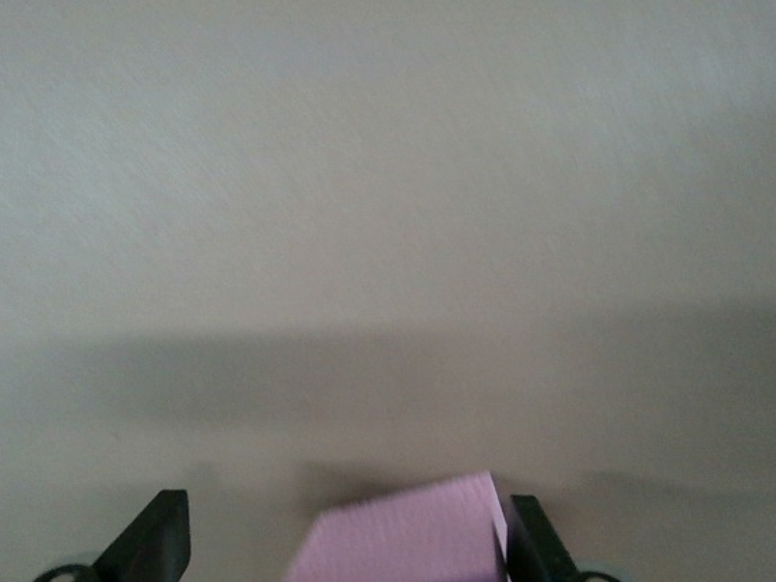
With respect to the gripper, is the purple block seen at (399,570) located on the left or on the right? right
